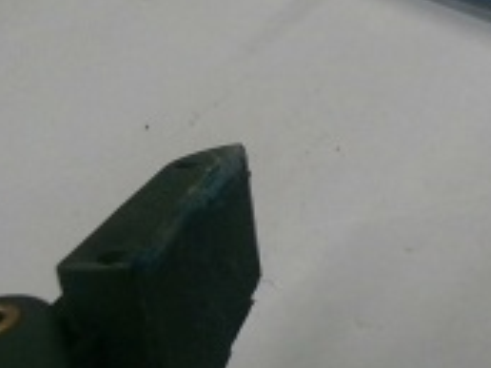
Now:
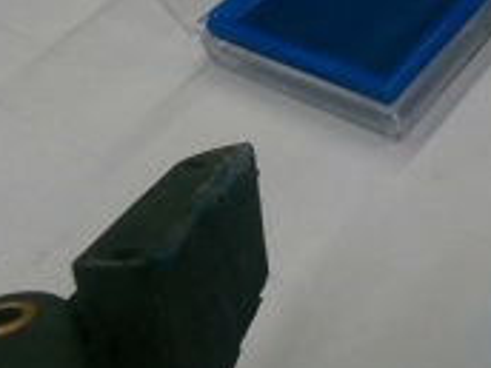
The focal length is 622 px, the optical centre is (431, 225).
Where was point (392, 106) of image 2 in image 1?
out of view
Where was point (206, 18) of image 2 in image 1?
out of view
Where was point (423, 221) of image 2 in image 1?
out of view
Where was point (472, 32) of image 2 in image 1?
out of view
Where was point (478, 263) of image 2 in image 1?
out of view
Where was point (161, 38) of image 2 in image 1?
out of view
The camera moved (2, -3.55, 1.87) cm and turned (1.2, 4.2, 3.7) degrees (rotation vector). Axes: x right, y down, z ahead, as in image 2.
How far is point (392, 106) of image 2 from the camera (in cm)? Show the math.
Same point in image 1: out of view, so can't triangulate
Estimated depth ≈ 18.1 cm
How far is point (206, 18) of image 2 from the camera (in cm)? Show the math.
Same point in image 1: out of view, so can't triangulate
Estimated depth ≈ 21.3 cm
